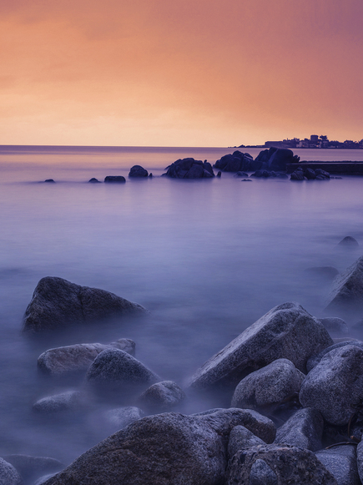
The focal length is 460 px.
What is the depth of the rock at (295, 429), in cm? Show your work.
Endpoints: (276, 430), (323, 430)
Physical size: about 25.1 cm
Size in pixels = 323 - 276 = 47 px
Distance from the camera = focal length * physical size / size in pixels = 460 * 25.1 / 47 = 245.7 cm
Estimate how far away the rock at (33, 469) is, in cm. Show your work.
Endpoints: (4, 459), (63, 464)
Physical size: about 34.4 cm
Size in pixels = sqrt((63 - 4)^2 + (464 - 459)^2) = 59 px
Distance from the camera = focal length * physical size / size in pixels = 460 * 34.4 / 59 = 268.2 cm
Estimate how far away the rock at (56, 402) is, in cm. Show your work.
Endpoints: (33, 405), (86, 400)
Physical size: about 37.7 cm
Size in pixels = sqrt((86 - 33)^2 + (405 - 400)^2) = 53 px
Distance from the camera = focal length * physical size / size in pixels = 460 * 37.7 / 53 = 327.2 cm
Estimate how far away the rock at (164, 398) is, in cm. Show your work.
Endpoints: (139, 396), (184, 396)
Physical size: about 31.5 cm
Size in pixels = 184 - 139 = 45 px
Distance from the camera = focal length * physical size / size in pixels = 460 * 31.5 / 45 = 322.0 cm
